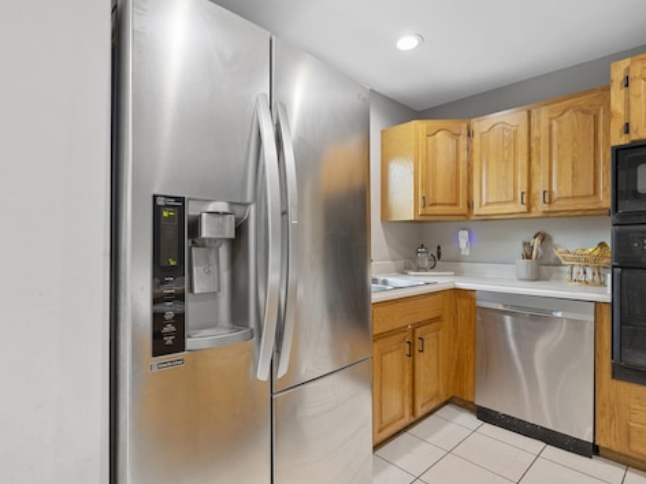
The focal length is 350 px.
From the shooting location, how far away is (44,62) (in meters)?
0.79

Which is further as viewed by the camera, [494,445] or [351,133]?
[494,445]

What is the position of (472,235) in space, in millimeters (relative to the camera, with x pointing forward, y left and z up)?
(3198, -1278, 56)

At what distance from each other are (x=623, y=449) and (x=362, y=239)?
1913 millimetres

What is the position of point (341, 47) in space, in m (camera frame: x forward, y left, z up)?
(2.27, -0.11, 1.25)

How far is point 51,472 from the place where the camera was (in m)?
0.79

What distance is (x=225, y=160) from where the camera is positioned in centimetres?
101

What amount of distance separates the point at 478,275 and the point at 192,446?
277 centimetres

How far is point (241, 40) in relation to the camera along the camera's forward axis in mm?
1050

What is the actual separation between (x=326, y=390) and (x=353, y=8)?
6.18 feet

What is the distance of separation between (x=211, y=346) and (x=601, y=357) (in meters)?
2.20

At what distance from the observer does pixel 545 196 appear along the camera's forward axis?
2577 millimetres

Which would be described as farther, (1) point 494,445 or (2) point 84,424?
(1) point 494,445

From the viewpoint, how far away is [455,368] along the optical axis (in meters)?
2.63

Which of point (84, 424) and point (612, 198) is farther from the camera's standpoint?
point (612, 198)

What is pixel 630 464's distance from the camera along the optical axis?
207 centimetres

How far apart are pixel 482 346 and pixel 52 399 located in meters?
2.44

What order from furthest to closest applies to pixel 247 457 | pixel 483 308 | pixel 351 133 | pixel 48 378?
pixel 483 308, pixel 351 133, pixel 247 457, pixel 48 378

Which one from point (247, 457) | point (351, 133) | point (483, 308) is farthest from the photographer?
point (483, 308)

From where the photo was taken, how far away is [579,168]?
2.44m

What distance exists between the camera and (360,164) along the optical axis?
4.79 ft

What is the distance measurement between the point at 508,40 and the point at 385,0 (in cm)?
96

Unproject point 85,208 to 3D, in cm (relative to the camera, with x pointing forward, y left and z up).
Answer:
(85, 60, 9)
